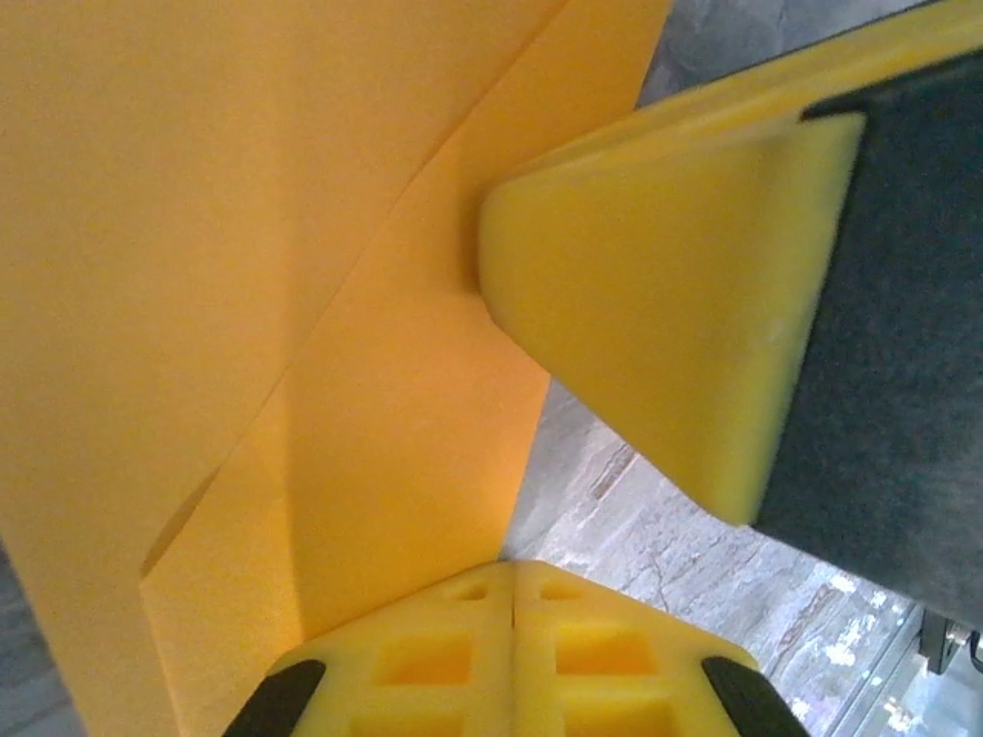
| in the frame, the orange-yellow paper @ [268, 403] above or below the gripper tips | above |
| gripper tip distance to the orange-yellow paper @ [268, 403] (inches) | 2.0 |
